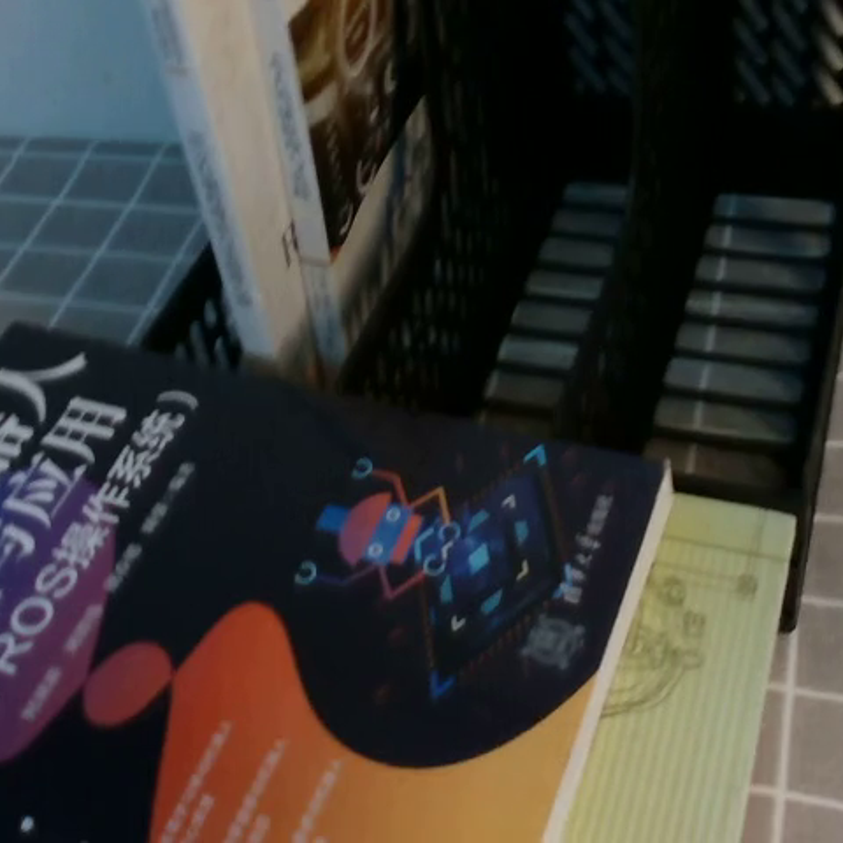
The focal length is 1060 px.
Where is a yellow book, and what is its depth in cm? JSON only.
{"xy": [670, 768], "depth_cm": 27.9}
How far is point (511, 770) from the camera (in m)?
0.27
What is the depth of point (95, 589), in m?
0.31
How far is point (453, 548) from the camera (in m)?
0.31
